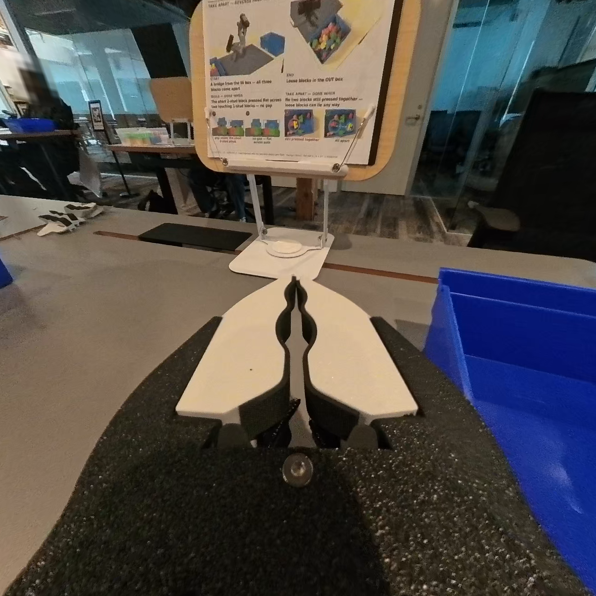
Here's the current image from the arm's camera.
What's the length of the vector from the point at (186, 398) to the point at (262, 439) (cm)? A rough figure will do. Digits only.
18
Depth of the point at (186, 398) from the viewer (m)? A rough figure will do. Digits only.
0.07
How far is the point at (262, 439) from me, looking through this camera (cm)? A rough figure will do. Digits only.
22
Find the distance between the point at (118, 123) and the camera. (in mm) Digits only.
4229
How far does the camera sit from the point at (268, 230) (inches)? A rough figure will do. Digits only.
24
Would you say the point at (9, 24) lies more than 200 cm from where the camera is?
Yes
